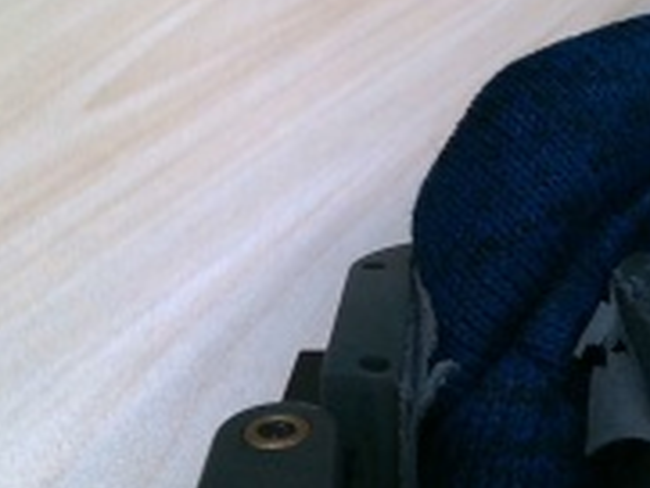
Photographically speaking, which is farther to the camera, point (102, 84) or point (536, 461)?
point (102, 84)

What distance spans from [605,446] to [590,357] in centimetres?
1.2

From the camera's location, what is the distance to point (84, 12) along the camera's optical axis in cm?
20.8

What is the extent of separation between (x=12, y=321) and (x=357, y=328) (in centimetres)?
10.8

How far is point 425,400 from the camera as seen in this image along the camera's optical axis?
8.4cm

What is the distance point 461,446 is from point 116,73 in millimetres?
147

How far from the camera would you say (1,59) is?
0.20 m

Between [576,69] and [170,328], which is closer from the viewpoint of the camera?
[576,69]

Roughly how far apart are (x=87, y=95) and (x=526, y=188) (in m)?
0.14

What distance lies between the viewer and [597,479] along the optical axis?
0.263ft

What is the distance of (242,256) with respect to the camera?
175 mm

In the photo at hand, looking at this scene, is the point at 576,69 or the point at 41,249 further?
the point at 41,249

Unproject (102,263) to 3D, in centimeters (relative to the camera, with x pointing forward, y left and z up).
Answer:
(17.5, 4.7, -0.4)

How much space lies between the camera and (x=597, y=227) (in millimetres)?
86

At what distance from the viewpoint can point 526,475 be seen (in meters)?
0.08

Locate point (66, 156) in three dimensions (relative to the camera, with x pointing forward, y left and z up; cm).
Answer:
(18.8, 5.8, 2.0)

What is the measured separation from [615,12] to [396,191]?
0.280ft

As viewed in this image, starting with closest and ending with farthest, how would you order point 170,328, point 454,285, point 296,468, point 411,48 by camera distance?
point 296,468
point 454,285
point 170,328
point 411,48

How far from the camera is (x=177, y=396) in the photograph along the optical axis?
0.16 metres

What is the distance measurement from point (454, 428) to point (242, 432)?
0.082 ft

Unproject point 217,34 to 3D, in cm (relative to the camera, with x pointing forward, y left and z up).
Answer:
(20.4, 2.6, 5.3)

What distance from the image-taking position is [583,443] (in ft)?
0.27

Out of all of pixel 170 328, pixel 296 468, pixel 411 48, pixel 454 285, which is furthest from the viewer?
pixel 411 48
